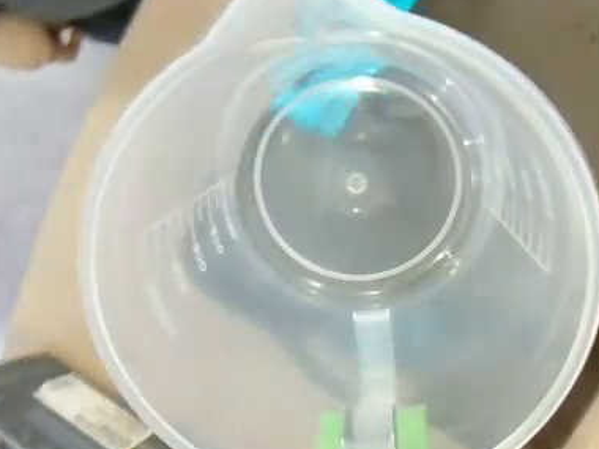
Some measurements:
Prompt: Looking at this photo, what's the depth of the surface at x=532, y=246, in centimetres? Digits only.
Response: 12.6

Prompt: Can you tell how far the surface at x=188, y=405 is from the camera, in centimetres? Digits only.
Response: 11.7

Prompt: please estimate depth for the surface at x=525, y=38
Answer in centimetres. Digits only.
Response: 34.6

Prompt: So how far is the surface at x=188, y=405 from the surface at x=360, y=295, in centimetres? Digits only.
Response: 8.6

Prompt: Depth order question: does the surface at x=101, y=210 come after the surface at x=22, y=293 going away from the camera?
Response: no

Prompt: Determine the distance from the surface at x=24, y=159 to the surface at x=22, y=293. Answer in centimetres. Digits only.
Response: 120.4

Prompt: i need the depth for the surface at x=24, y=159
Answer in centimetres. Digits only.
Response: 148.9

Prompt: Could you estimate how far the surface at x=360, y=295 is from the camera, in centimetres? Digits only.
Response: 18.9

